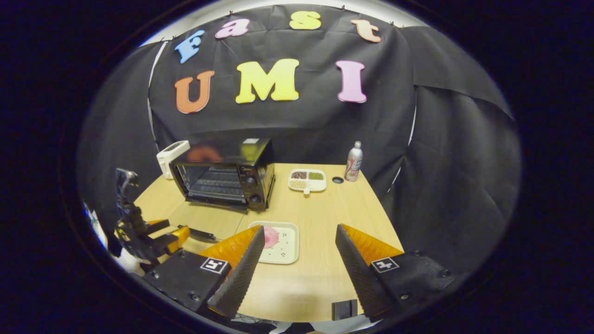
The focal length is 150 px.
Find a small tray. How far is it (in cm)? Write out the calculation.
Pixel: (312, 184)
Edge pixels: (287, 182), (326, 182)
Apparent size = 326 − 287 = 39 px
Real size ≈ 15.9 cm
Distance = focal length × real size / apparent size = 150 × 15.9 / 39 = 61.2 cm
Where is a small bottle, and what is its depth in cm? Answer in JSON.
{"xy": [355, 153], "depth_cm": 57.3}
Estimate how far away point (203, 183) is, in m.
0.512
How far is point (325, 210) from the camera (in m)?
0.477
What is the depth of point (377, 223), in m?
0.403
